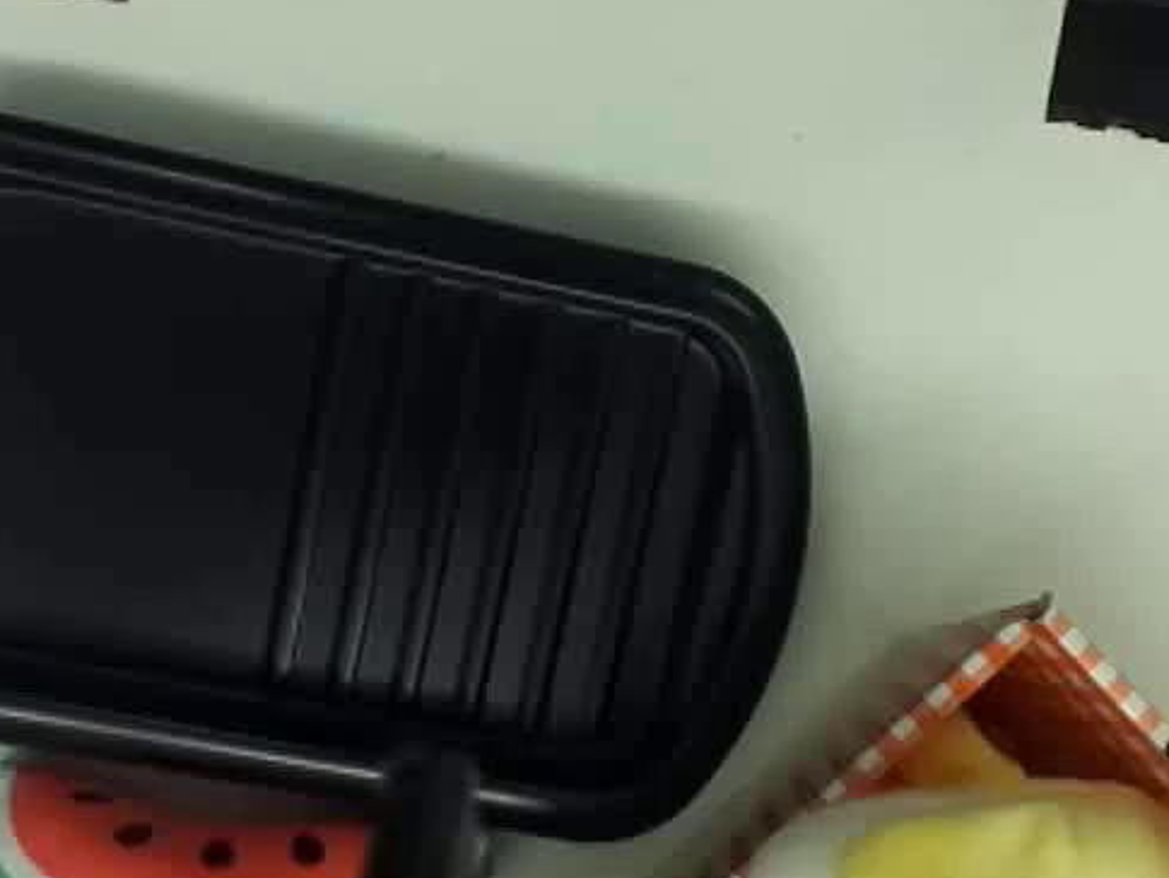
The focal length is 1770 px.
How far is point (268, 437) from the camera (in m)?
0.461
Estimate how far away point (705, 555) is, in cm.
47.2
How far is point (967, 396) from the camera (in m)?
0.482
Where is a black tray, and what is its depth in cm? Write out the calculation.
Position in the image: (290, 473)
Endpoints: (224, 774), (349, 194)
Size in the image = sqrt((349 - 224)^2 + (774 - 194)^2) = 593 px
Physical size: about 15.2 cm
Depth = focal length * physical size / size in the image = 1770 * 15.2 / 593 = 45.4 cm
